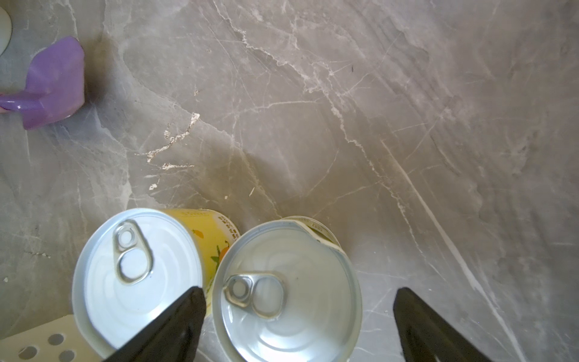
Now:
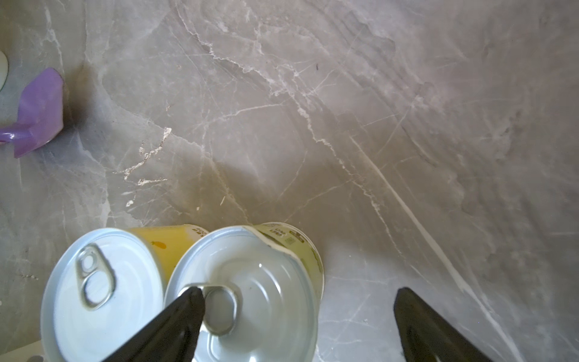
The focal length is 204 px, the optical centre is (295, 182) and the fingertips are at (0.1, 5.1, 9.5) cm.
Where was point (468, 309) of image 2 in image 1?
[477, 305]
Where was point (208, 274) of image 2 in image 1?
[256, 262]
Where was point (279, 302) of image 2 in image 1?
[324, 293]
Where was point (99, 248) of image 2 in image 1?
[138, 225]
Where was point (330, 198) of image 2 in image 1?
[358, 197]
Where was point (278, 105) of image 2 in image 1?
[312, 102]
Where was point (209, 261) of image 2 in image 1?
[258, 251]
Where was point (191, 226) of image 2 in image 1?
[217, 213]
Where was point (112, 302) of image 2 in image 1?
[149, 280]
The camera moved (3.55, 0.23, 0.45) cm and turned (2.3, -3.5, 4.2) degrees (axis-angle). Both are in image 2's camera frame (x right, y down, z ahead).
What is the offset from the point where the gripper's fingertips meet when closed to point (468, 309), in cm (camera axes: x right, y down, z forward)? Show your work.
In image 1: (477, 305)
Lens distortion: small
With the camera's turn undone = (477, 305) rotated by (-2.3, 3.5, -4.2) degrees = (516, 309)
Shift in x = 516 - 468 = 48 px
Pixels from centre = 516 - 295 = 221 px
Depth = (focal length * move right - pixels from centre * move ahead) / shift = (204 * 3.55 - 221 * 0.45) / 48 = (724.2 - 99.45) / 48 = 624.75 / 48 = 13.0 cm
Right of the camera ≈ 11.0 cm
Down from the camera ≈ 7.6 cm
From the fingertips = (right, down, depth) - fingertips = (11.0, 7.6, 13.0) - (0.1, 5.1, 9.5) = (10.9, 2.5, 3.5) cm
Is that point where the fingertips would close? no
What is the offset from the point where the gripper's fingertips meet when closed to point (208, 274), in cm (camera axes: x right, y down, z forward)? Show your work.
In image 1: (256, 262)
Lens distortion: small
With the camera's turn undone = (256, 262) rotated by (-2.3, 3.5, -4.2) degrees = (275, 273)
Shift in x = 275 - 208 = 67 px
Pixels from centre = 275 - 295 = -20 px
Depth = (focal length * move right - pixels from centre * move ahead) / shift = (204 * 3.55 - (-20) * 0.45) / 67 = (724.2 - (-9)) / 67 = 733.2 / 67 = 10.9 cm
Right of the camera ≈ -4.7 cm
Down from the camera ≈ 4.6 cm
From the fingertips = (right, down, depth) - fingertips = (-4.7, 4.6, 10.9) - (0.1, 5.1, 9.5) = (-4.8, -0.5, 1.4) cm
Is that point where the fingertips would close? maybe
